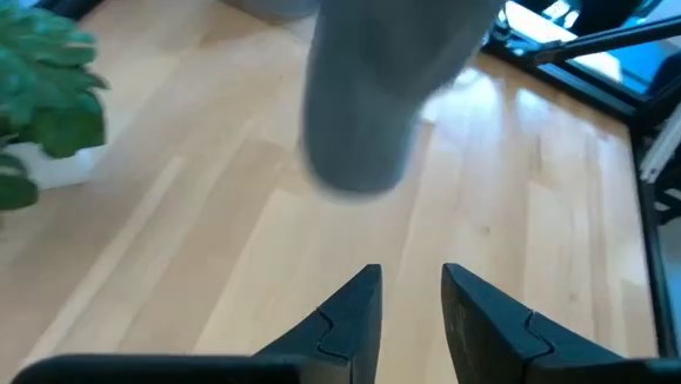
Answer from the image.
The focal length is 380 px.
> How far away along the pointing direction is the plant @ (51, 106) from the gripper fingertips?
Roughly 130 mm ahead of the tips.
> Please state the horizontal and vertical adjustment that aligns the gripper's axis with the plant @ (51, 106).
Move 202 mm to the left and 40 mm up.
